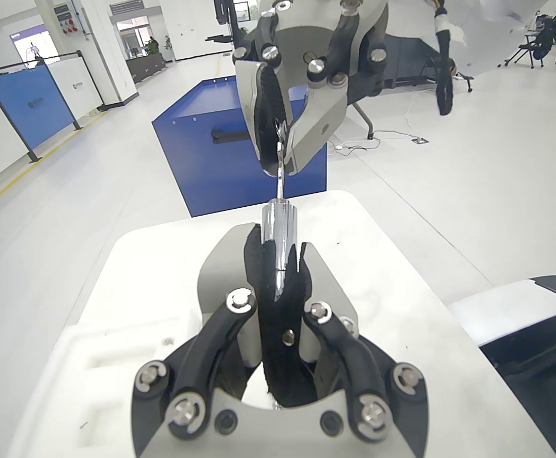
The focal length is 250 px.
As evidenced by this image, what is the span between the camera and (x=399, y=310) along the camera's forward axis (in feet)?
1.184

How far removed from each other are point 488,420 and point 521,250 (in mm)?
1429

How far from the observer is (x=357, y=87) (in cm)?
13.9

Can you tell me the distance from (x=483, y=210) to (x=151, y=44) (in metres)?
7.548

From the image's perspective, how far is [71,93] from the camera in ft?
13.929

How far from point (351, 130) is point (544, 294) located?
8.178 feet

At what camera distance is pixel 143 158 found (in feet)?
9.060

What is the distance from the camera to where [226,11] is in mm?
1963

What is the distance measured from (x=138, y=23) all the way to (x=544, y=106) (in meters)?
7.932

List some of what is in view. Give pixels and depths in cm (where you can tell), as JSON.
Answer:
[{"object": "small silver key", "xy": [280, 186]}, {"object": "white table", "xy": [378, 292], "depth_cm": 39.1}]

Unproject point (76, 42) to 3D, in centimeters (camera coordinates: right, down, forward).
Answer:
(-370.1, -345.2, 446.0)

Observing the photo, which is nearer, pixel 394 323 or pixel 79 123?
pixel 394 323

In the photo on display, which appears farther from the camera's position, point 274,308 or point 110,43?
point 110,43

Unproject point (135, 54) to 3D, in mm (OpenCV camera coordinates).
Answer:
(-3406, -4193, 5994)

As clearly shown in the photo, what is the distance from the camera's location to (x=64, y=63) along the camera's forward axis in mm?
4138

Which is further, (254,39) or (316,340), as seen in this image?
(254,39)

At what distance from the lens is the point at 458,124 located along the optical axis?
2611mm

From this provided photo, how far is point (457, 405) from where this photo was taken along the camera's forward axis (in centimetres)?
25.1
